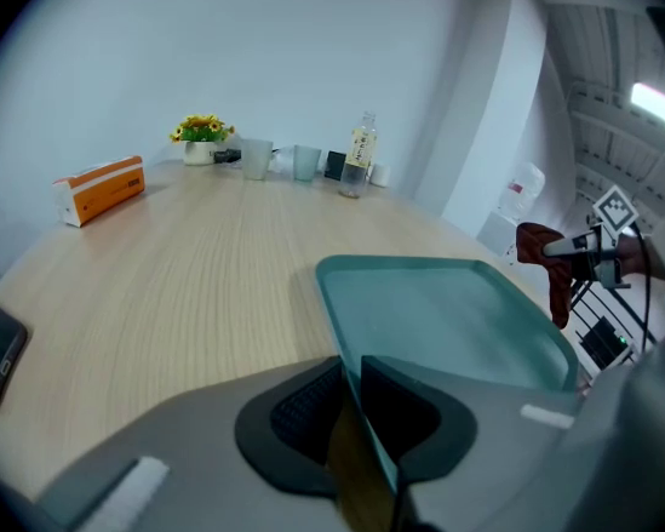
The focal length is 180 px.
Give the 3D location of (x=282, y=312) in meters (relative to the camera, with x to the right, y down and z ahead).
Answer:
(-0.039, 0.035, 0.137)

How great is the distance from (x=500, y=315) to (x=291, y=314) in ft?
0.784

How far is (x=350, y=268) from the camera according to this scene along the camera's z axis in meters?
0.184

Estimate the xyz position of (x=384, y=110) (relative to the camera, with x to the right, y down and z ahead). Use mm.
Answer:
(241, -777, 728)

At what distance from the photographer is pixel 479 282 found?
218 millimetres

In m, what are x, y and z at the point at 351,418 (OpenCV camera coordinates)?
(0.011, 0.099, 0.096)

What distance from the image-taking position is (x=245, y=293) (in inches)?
5.67

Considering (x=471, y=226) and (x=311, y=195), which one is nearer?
(x=311, y=195)

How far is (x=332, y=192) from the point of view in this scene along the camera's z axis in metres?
0.484

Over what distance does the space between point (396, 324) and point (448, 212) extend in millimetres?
1080

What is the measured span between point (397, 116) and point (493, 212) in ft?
4.030

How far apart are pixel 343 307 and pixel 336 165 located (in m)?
0.640

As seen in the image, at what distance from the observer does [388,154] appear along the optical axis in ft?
2.889

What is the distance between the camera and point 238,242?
199 mm

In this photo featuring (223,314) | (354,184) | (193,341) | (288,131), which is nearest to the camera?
(193,341)

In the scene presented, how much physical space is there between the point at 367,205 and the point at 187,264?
40.8 cm

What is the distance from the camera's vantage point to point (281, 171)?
1.855 ft

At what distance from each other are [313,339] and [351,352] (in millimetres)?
29

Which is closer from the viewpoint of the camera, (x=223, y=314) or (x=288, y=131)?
(x=223, y=314)

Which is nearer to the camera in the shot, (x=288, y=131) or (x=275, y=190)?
(x=275, y=190)

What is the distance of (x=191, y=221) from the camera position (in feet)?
0.715

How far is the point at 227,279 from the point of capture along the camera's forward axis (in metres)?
0.152

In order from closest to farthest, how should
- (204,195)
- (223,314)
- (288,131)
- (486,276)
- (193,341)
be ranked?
(193,341), (223,314), (486,276), (204,195), (288,131)
